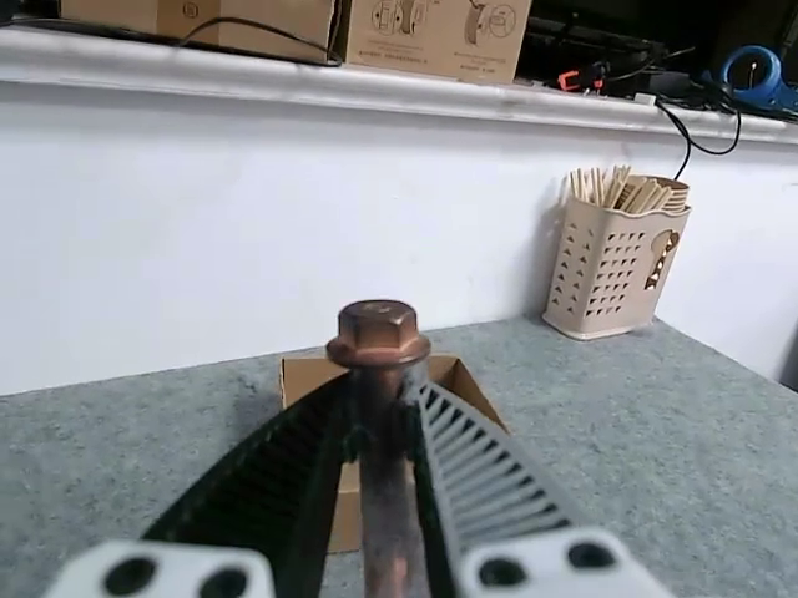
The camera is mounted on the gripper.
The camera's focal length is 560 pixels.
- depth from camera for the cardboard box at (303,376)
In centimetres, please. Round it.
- 46 cm.
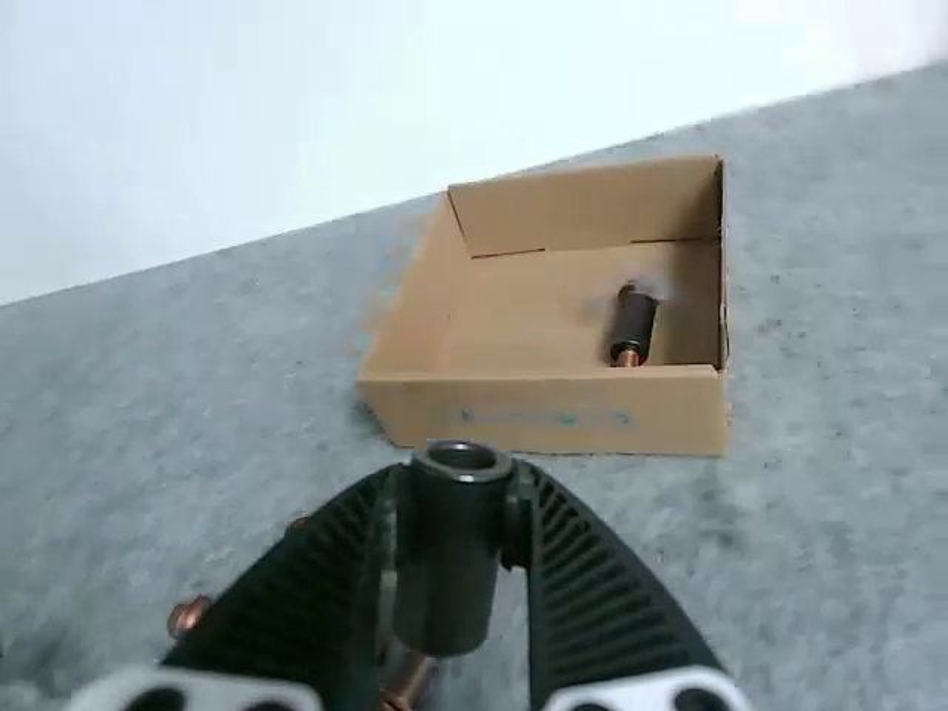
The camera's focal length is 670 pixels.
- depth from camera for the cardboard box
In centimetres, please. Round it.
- 36 cm.
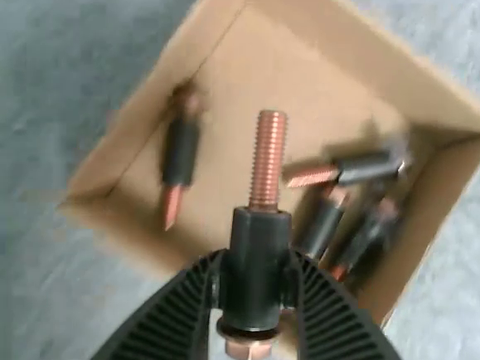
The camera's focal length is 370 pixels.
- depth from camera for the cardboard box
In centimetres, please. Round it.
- 23 cm.
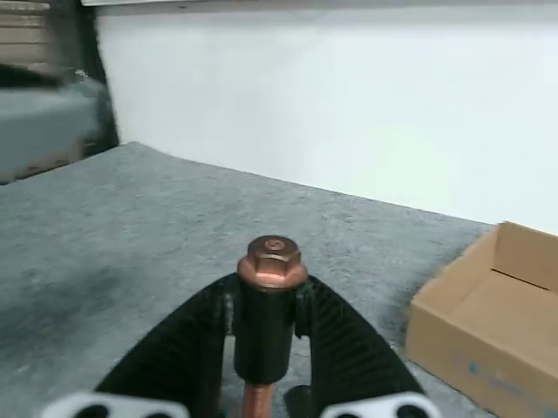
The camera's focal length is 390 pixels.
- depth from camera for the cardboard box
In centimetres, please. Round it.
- 24 cm.
